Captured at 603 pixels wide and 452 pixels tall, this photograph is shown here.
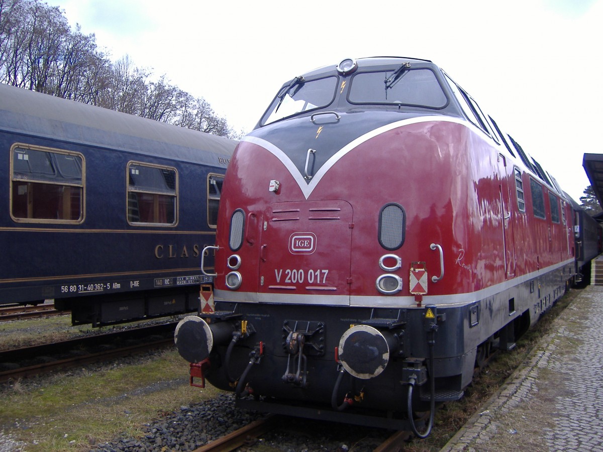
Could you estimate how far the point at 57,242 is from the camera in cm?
736

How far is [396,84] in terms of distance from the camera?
553 centimetres

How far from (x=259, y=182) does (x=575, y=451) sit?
3.65 meters

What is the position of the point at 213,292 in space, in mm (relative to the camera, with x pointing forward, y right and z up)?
(5293, -877, -657)

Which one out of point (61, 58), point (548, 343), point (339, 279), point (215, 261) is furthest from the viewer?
point (61, 58)

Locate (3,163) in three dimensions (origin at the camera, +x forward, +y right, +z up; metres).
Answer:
(6.75, -3.78, 0.79)

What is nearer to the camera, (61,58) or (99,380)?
(99,380)

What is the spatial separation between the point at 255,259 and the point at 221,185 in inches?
226

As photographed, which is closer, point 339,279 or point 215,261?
point 339,279

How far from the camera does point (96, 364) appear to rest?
26.1ft

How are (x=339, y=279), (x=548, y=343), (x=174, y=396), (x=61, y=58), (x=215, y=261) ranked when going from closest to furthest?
(x=339, y=279) < (x=215, y=261) < (x=174, y=396) < (x=548, y=343) < (x=61, y=58)

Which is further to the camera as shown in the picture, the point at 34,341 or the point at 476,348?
the point at 34,341

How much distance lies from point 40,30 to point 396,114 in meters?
30.2

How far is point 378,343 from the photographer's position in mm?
3961

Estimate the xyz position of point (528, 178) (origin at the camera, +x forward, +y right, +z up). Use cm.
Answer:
(812, 347, 72)

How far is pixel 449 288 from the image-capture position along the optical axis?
171 inches

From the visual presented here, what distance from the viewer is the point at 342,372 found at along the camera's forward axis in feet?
13.8

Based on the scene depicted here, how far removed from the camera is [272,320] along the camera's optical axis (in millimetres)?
4734

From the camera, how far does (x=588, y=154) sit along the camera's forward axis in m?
20.5

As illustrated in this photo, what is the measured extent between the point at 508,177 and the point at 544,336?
481cm

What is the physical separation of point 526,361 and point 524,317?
2.56ft

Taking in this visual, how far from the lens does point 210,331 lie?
14.9 feet

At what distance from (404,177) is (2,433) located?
4.49 meters
